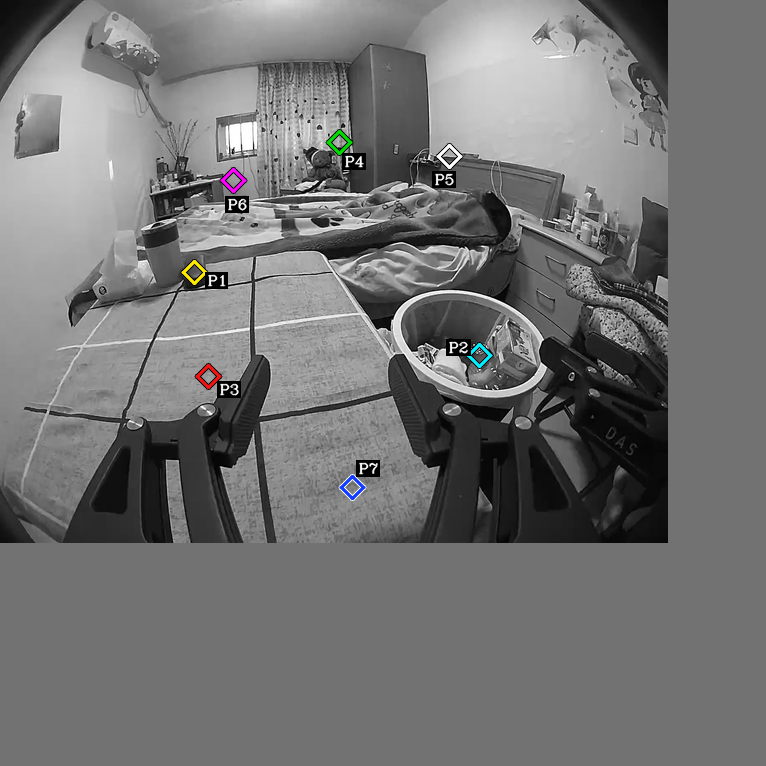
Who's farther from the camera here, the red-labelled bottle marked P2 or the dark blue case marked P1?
dark blue case
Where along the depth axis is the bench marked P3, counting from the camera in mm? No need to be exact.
266
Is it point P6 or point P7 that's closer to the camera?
point P7
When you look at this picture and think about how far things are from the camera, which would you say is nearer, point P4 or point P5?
point P5
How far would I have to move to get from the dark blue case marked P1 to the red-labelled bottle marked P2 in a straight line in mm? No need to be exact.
549
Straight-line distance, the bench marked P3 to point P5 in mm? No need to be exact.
2074
